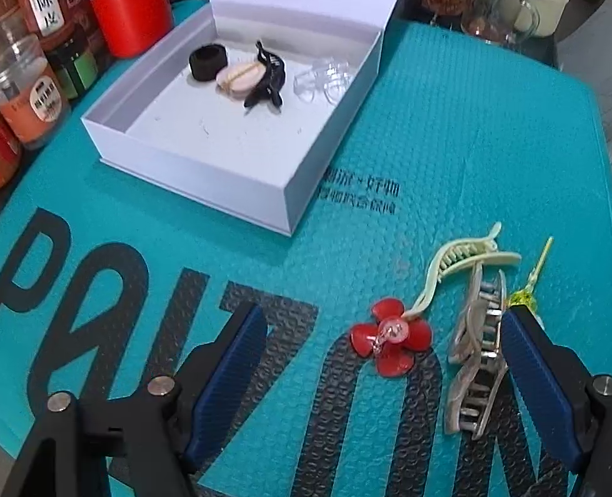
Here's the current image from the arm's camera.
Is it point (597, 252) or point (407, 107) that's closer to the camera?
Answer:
Point (597, 252) is the nearer one.
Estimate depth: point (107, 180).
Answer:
0.335 metres or so.
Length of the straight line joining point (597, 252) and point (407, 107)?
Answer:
Estimated: 0.235 metres.
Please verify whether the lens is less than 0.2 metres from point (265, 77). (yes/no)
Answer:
no
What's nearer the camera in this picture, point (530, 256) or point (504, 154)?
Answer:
Point (530, 256), I think.
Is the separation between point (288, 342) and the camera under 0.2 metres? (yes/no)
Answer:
no
